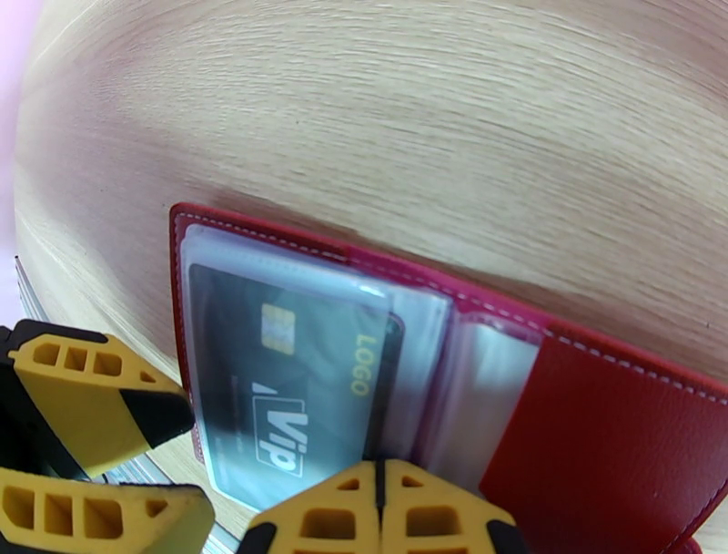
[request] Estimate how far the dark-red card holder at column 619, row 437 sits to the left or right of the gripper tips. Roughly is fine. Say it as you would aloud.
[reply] Right five centimetres.
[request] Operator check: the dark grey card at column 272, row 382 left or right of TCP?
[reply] Left.
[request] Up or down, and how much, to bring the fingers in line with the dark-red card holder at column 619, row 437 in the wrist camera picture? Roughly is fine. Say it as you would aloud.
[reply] Up three centimetres.
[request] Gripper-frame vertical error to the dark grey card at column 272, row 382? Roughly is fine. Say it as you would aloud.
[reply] Up two centimetres.
